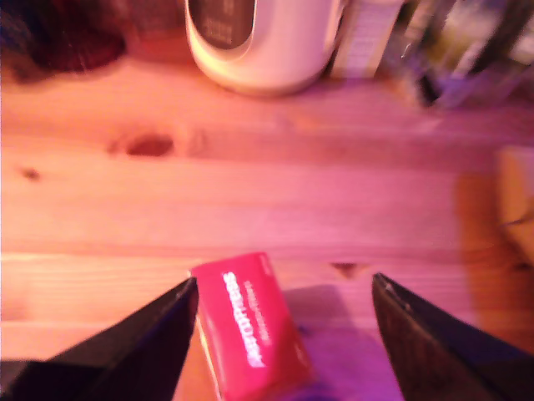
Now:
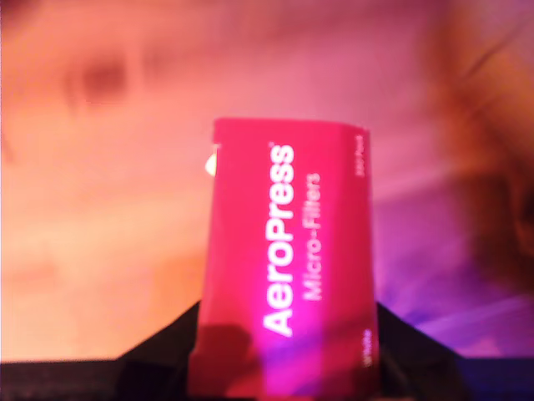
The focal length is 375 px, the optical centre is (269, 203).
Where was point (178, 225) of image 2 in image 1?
hidden
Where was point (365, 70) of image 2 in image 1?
[406, 199]
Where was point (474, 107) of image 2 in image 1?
[511, 263]
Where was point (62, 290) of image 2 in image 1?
[36, 332]
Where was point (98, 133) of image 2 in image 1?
[136, 186]
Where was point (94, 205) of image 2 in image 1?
[105, 252]
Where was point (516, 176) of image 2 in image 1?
out of view
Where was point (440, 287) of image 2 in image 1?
out of view
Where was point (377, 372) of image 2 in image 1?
on the gripper
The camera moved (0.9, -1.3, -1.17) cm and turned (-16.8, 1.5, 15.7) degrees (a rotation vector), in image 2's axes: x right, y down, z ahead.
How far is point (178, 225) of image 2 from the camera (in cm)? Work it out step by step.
Same point in image 1: hidden, so can't triangulate
Estimated depth ≈ 26.8 cm
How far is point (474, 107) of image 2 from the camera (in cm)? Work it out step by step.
Same point in image 1: (511, 263)
Lens distortion: small
Without the rotation = (511, 263) rotated by (16.8, -1.5, -15.7) degrees = (495, 86)
Parallax in x = 495 − 474 = 21 px
Pixels from centre = 495 − 269 = 226 px
Depth = (focal length × move right − pixels from centre × move ahead) / parallax = (375 × 0.9 − 226 × (-1.17)) / 21 = (337.5 − (-264.42)) / 21 = 601.92 / 21 = 28.7 cm
